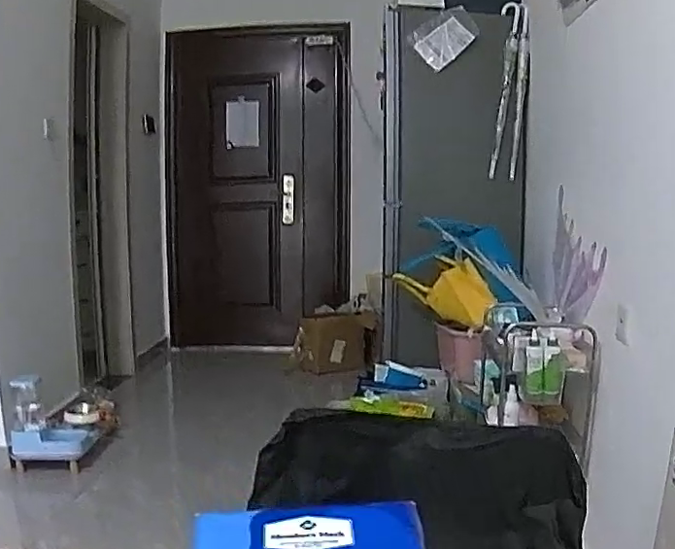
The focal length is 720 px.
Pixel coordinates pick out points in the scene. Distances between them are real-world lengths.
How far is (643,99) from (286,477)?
1.147 m

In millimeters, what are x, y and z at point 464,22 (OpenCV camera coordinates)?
(498, -1022, 2743)

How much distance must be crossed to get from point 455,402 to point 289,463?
1421mm

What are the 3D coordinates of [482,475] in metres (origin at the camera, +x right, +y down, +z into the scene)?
(0.213, 0.287, 1.012)

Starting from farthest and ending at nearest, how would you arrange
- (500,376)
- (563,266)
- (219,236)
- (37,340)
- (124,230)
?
(219,236)
(124,230)
(37,340)
(563,266)
(500,376)

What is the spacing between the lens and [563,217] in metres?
2.225

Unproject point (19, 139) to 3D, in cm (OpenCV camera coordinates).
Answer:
(-125.3, -59.7, 270.1)

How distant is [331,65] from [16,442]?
301.2 cm

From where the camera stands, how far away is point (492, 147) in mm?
2792

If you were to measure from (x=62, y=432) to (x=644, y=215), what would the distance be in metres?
2.197

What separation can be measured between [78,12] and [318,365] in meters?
2.334

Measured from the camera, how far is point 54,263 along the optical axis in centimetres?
308.0

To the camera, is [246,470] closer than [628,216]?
No

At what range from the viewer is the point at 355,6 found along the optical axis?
438.4cm

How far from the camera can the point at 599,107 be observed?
6.012 feet

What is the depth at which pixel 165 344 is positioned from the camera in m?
4.660

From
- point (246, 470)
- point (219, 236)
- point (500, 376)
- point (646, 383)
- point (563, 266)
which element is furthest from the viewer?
point (219, 236)

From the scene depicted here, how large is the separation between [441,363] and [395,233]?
542 millimetres

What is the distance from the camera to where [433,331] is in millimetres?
2785

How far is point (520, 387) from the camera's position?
1.754 meters

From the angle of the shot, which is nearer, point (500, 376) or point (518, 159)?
point (500, 376)

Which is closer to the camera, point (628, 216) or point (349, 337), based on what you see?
point (628, 216)

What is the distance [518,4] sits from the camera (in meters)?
2.732
